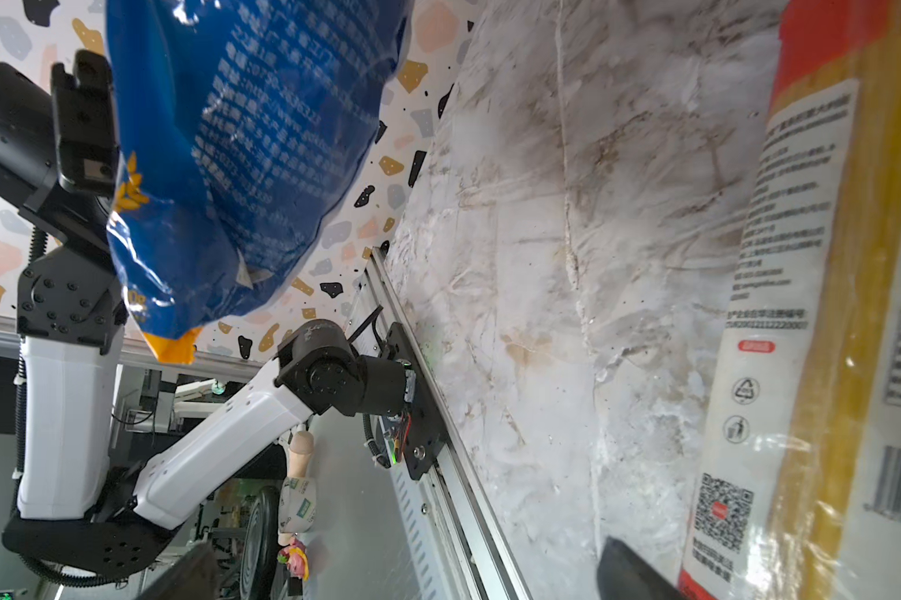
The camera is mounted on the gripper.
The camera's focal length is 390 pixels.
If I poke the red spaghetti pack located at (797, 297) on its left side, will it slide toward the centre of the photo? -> no
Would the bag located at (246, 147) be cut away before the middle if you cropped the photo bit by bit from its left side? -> yes
